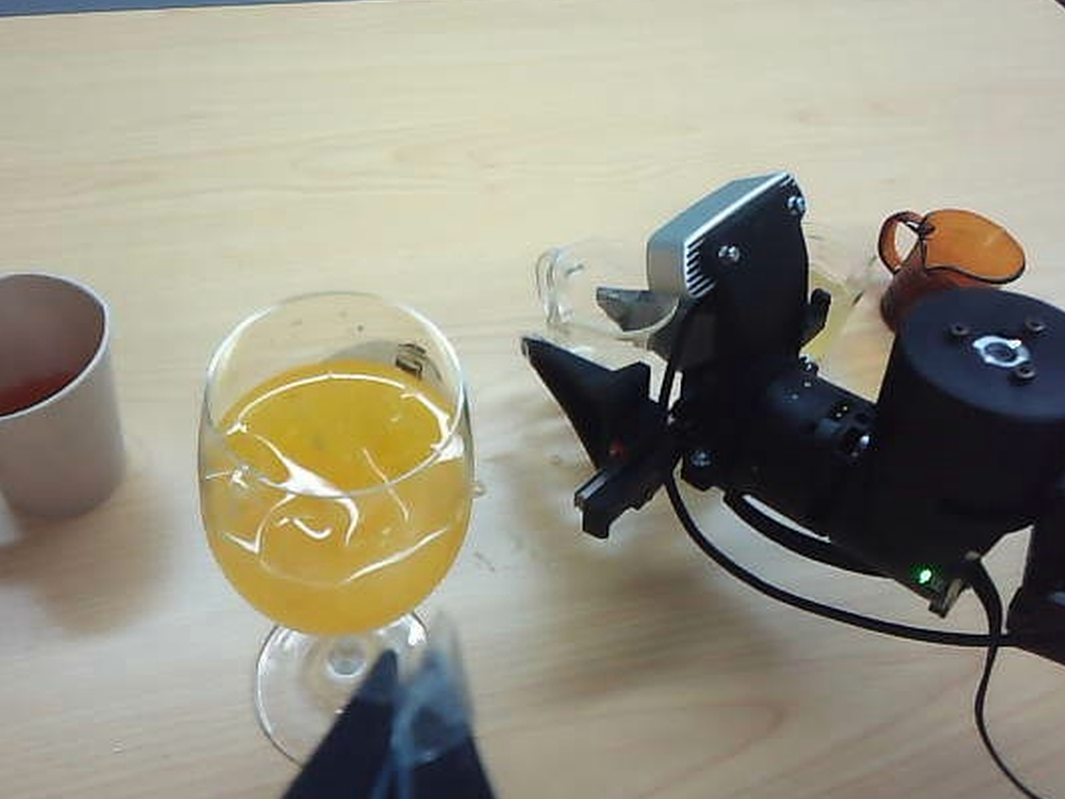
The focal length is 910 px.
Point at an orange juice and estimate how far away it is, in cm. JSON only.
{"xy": [333, 467], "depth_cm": 24.7}
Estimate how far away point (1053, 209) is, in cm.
64.0
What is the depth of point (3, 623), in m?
0.376
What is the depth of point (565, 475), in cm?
45.3
